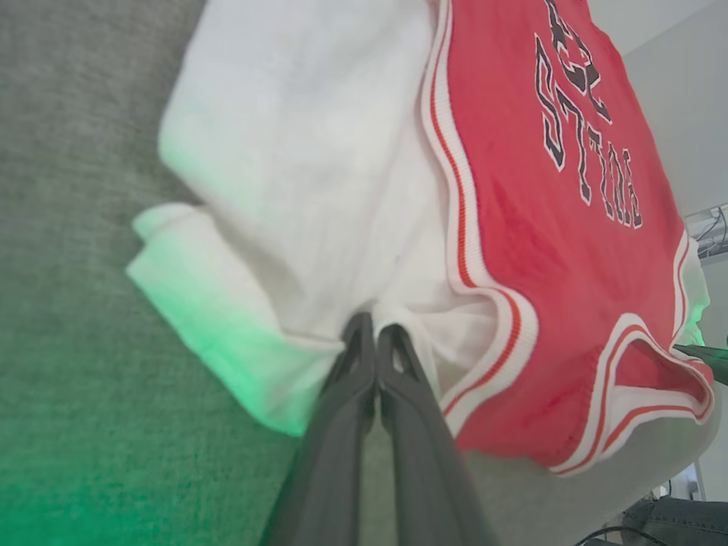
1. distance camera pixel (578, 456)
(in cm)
14.7 centimeters
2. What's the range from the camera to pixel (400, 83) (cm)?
12.0 centimeters
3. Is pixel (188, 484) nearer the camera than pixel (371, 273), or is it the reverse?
pixel (188, 484)
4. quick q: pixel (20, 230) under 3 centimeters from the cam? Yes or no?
no
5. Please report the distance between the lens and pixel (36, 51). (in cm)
6.9 centimeters
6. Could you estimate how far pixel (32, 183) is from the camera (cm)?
6.7 centimeters
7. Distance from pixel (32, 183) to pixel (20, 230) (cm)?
0.9 centimeters
